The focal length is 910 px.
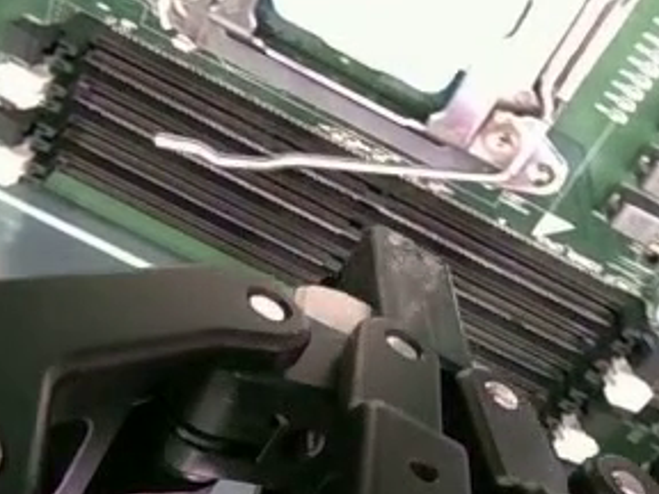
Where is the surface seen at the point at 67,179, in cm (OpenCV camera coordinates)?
(-6.3, -1.6, 22.0)

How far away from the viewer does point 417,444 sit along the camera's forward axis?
9.7 centimetres

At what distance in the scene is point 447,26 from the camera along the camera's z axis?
179 millimetres

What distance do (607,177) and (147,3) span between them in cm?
10.4

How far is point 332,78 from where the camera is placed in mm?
192

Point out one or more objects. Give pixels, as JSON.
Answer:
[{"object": "thin wire lever", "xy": [282, 158]}]

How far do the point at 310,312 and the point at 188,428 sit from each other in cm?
2.7

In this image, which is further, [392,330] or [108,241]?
[108,241]

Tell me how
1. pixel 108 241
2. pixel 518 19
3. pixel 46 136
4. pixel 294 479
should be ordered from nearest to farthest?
pixel 294 479 < pixel 518 19 < pixel 46 136 < pixel 108 241

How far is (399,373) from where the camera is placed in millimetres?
114

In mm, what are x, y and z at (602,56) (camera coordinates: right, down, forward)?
(54, -37, 184)

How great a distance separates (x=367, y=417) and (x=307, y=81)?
0.362 feet

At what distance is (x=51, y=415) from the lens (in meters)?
0.09

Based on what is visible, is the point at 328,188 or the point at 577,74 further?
the point at 328,188

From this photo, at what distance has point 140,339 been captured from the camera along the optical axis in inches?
3.82

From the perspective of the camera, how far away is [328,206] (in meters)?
0.21

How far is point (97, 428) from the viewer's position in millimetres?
97

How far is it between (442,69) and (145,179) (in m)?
0.08
